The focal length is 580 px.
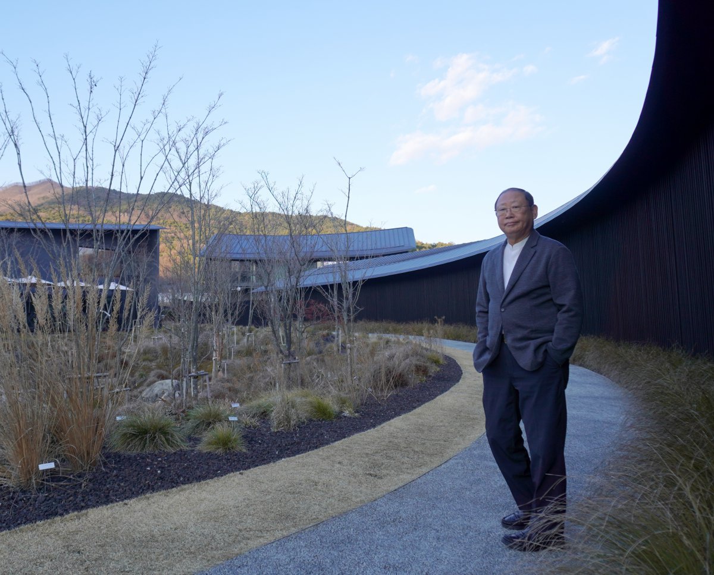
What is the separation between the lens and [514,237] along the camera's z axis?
309cm

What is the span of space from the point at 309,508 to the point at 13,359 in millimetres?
2179

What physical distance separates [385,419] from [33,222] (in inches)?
154

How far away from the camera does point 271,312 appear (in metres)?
10.3

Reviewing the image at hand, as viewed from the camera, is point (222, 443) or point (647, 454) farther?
point (222, 443)

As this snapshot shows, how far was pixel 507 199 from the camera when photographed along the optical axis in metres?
3.04

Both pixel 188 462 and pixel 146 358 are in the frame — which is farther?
pixel 146 358

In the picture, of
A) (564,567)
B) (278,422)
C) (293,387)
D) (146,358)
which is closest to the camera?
(564,567)

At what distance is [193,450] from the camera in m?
4.90

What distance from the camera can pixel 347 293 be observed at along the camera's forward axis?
10141 millimetres

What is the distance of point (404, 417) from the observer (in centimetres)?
643

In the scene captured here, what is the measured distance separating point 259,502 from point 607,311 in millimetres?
11575

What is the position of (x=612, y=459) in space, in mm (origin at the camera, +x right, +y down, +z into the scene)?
(1547, 1045, 3529)

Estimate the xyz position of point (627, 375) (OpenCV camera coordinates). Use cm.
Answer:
(389, 127, 839)

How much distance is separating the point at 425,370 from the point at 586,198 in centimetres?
491

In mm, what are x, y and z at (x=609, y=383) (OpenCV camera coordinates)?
(3805, 1452, 8781)

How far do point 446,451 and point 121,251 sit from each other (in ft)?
12.0

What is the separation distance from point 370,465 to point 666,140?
21.4 ft

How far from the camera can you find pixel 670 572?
73.0 inches

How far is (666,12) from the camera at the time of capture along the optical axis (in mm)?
4973

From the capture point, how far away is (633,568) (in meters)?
1.95

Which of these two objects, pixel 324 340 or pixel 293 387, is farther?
pixel 324 340

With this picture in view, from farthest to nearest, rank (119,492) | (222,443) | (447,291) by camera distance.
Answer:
(447,291) > (222,443) > (119,492)
